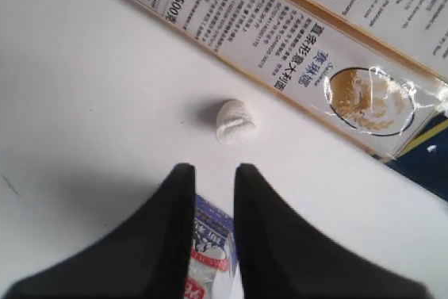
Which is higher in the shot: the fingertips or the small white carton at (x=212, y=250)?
the fingertips
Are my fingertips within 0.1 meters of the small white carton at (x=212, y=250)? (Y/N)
Y
